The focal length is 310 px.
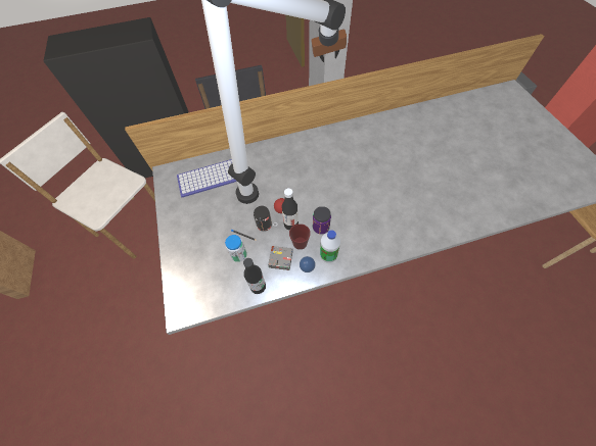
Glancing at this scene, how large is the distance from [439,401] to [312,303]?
2.887ft

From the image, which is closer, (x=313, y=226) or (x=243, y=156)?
(x=243, y=156)

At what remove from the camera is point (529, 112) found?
5.209 feet

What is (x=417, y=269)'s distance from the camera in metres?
2.14

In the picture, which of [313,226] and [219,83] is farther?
[313,226]

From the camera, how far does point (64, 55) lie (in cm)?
166.8

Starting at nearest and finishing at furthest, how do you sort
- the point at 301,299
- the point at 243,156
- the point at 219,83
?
the point at 219,83 < the point at 243,156 < the point at 301,299

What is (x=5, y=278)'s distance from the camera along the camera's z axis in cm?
194.9

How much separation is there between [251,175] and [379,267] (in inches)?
24.11

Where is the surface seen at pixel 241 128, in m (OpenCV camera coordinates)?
(-0.191, -0.319, 1.038)

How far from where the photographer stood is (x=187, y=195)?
1.37m

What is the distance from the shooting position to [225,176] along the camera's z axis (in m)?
1.41

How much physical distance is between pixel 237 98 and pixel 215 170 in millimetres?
538

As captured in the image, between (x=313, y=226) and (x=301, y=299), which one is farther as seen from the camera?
(x=301, y=299)

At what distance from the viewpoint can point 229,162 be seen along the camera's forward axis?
144.4 centimetres

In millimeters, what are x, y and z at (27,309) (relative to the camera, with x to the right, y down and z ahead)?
(-1804, 578, 2056)

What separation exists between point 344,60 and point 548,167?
1.16 m

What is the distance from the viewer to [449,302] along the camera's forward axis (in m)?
2.03

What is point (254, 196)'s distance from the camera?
4.349ft

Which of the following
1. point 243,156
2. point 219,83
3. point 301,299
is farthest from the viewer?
point 301,299

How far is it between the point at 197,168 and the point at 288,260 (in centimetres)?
63.6

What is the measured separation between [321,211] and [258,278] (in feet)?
1.16

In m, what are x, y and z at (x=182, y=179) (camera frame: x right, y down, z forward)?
(-0.527, -0.199, 1.402)
